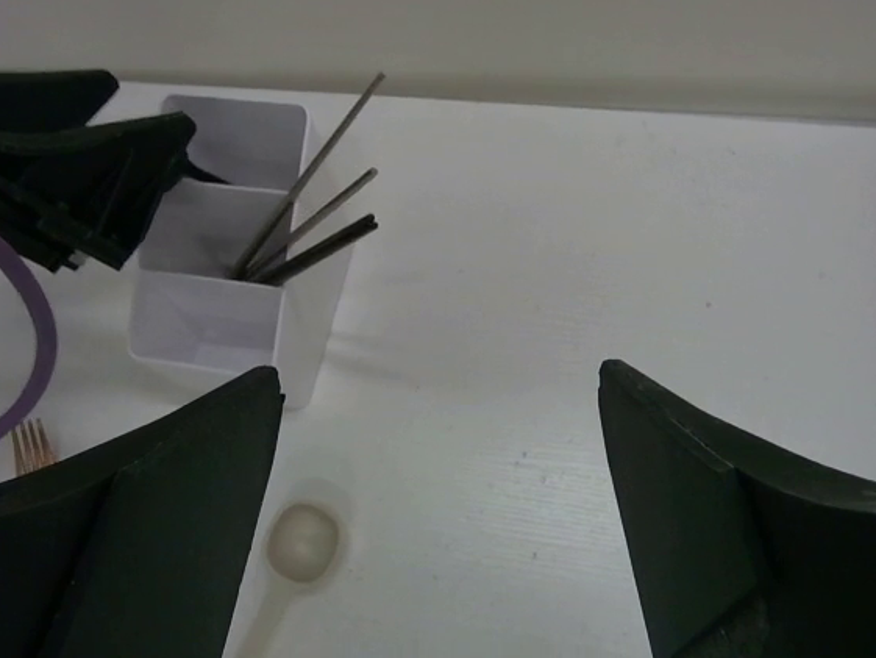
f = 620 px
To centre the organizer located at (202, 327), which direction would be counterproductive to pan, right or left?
Right.
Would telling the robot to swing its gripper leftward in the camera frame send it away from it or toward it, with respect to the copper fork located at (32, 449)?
Toward it.
